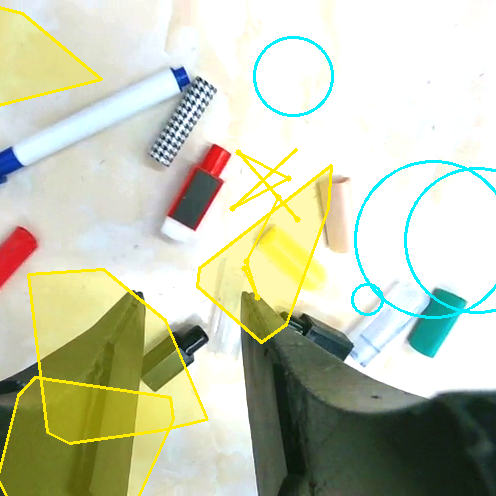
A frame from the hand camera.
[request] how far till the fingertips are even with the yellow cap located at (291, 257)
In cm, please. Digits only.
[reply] 3.5
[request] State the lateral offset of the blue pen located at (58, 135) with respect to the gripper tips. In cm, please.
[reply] 5.1 left
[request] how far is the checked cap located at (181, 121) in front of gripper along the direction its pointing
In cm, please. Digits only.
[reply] 6.5
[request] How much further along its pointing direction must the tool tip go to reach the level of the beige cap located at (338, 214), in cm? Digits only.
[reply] 4.7
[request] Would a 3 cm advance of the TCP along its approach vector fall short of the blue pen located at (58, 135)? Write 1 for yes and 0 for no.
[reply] 1
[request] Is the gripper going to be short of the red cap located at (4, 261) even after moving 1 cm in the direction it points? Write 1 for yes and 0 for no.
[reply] 1
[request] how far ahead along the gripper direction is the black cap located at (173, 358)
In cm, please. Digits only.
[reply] 0.6
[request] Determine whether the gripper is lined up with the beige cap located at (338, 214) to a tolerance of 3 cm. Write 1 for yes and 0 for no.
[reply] 0
